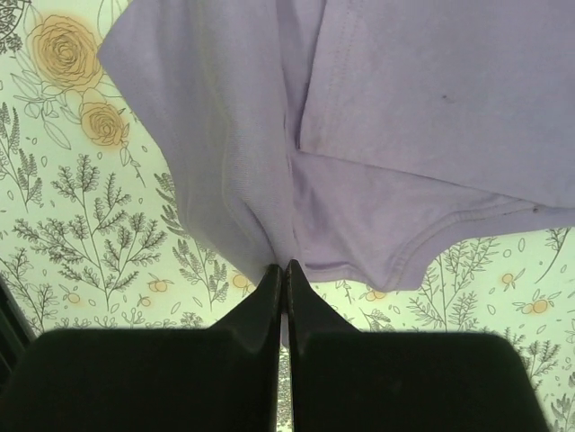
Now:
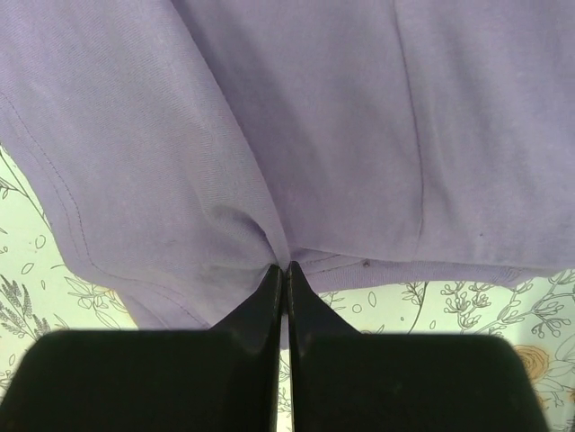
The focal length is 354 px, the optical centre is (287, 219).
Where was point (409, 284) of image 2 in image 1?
[553, 231]
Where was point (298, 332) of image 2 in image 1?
on the gripper
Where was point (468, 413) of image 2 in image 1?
on the gripper
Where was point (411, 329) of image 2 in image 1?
[545, 273]
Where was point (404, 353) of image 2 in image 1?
on the gripper
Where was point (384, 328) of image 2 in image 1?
[524, 271]
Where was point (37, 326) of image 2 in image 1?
[214, 272]
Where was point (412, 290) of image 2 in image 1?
[555, 236]
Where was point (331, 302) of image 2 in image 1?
[486, 248]
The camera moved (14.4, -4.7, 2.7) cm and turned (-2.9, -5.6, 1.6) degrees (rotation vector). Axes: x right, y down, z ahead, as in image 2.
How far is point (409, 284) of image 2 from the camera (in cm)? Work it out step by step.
In image 1: (553, 231)
Lens distortion: small
With the camera's turn undone = (553, 231) rotated by (2.9, 5.6, -1.6) degrees = (612, 205)
Parallax in x = 612 - 409 = 203 px
Pixels from centre = 612 - 287 = 325 px
Depth = (focal length × move right - pixels from centre × move ahead) / parallax = (354 × 14.4 - 325 × 2.7) / 203 = (5097.6 - 877.5) / 203 = 4220.1 / 203 = 20.8 cm
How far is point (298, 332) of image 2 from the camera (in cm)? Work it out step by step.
In image 1: it moves with the camera, so can't triangulate
Depth by eye ≈ 7.5 cm
